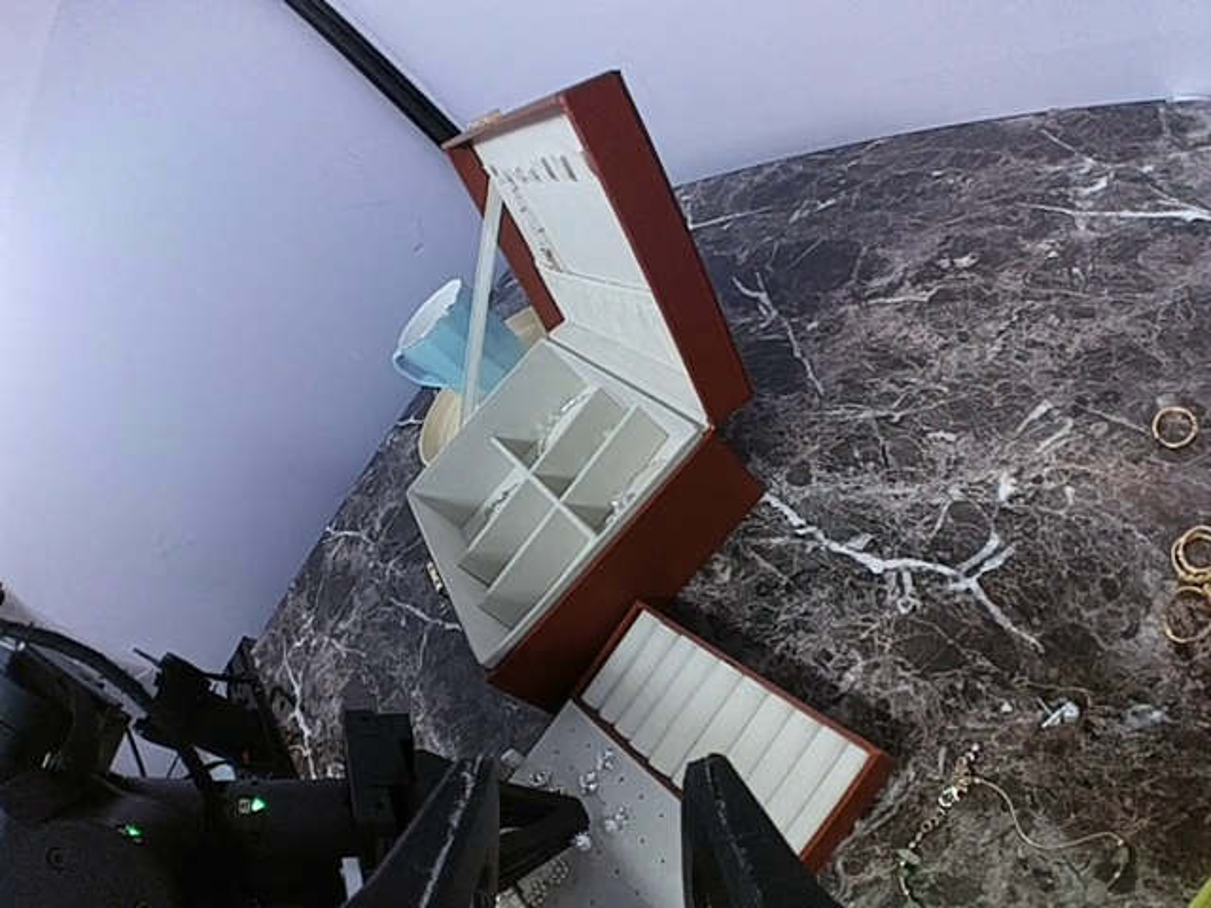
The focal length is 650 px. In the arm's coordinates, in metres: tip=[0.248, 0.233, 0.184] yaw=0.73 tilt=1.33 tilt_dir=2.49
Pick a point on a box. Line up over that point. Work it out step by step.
Box: at (591, 487)
Where the gripper would land: (884, 871)
Offset right in the image ≈ -0.115 m
Offset up in the image ≈ 0.248 m
Image right, in the arm's axes = (cos(yaw), sin(yaw)) = (cos(0.73), sin(0.73)) = (0.745, 0.667)
Image up, in the arm's axes = (-sin(yaw), cos(yaw)) = (-0.667, 0.745)
Move = offset right · image right + offset up · image up = -0.115 · (0.745, 0.667) + 0.248 · (-0.667, 0.745) = (-0.251, 0.108) m
New position = tip + move = (0.248, 0.233) + (-0.251, 0.108) = (-0.003, 0.341) m
Length of the move = √((-0.251)² + 0.108²) = 0.273 m
Lined up to begin with (within 0.02 m)? 0.273 ≥ 0.02, so no
